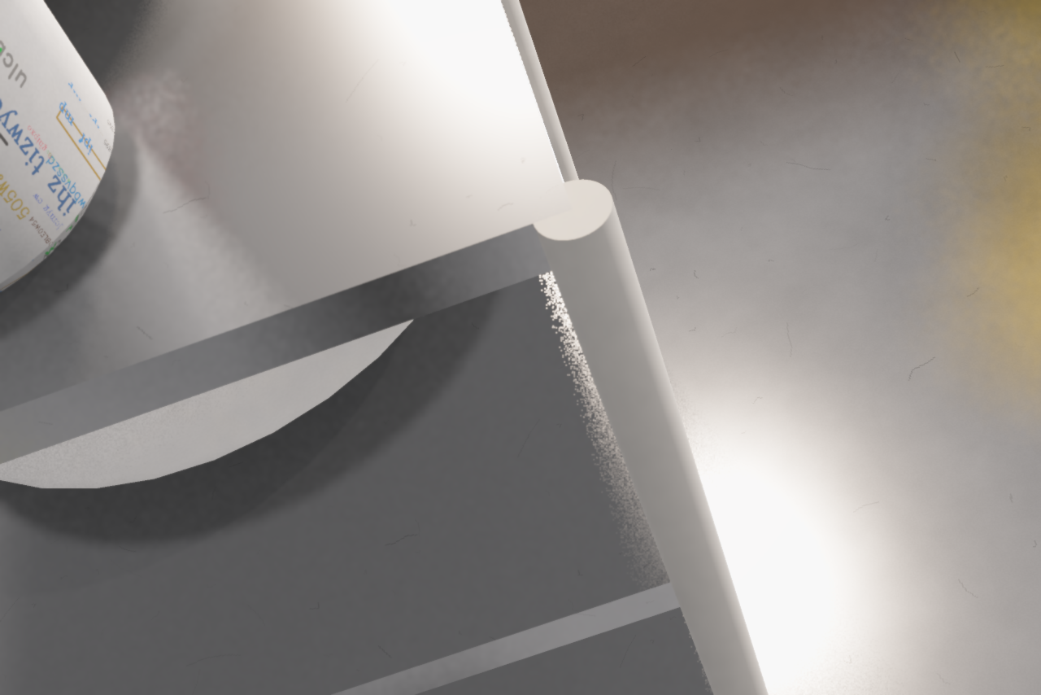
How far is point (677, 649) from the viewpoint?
495 mm

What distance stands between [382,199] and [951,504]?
472 millimetres

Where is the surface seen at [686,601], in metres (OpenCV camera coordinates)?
(0.043, 0.065, 0.355)

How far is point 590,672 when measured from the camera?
1.636 ft

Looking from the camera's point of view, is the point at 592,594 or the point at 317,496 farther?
the point at 317,496

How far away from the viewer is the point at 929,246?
77.1 centimetres

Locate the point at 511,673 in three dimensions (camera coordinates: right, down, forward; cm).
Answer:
(-0.3, 11.9, 50.7)

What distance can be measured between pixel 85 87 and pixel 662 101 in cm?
65.0

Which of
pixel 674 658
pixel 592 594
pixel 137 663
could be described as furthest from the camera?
pixel 674 658

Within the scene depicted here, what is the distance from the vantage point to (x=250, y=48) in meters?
0.317

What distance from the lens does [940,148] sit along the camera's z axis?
814 millimetres

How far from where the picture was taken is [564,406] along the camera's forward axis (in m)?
0.403

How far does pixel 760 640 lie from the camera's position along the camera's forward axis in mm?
651

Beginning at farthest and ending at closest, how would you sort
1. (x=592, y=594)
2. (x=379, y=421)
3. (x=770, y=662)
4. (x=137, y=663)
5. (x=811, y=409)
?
(x=811, y=409) → (x=770, y=662) → (x=379, y=421) → (x=137, y=663) → (x=592, y=594)

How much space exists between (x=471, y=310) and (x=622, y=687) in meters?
0.152

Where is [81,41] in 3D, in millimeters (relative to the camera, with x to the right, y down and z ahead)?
(-107, -75, 339)

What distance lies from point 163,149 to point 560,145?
42.3 centimetres

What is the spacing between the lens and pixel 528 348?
420 mm

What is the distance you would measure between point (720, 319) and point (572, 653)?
0.315 m

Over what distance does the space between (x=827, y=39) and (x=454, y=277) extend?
0.697m

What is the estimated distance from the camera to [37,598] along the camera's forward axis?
412 mm

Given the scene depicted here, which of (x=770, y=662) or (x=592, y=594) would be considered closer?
(x=592, y=594)
